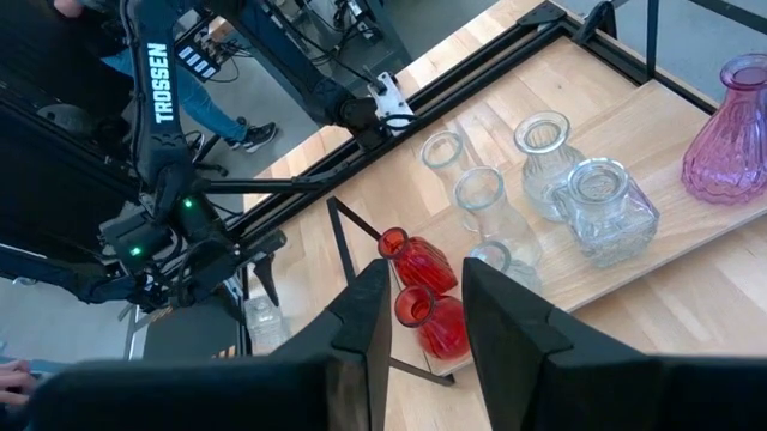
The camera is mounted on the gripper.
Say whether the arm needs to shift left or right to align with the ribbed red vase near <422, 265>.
right
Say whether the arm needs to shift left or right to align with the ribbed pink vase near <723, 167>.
right
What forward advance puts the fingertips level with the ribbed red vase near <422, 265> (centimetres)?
29 centimetres
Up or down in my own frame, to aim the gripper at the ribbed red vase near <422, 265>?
down
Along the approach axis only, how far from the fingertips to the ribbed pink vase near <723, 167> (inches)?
10 inches
